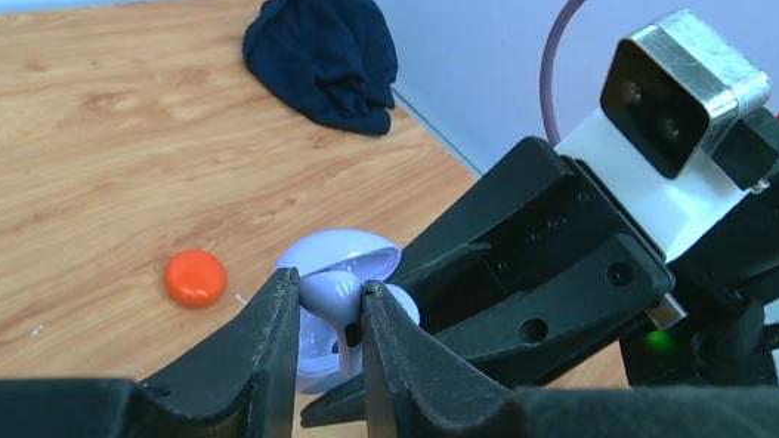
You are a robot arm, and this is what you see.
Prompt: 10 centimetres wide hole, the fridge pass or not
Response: This image doesn't seem to have a fridge in it.

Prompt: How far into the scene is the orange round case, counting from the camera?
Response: 45.3 centimetres

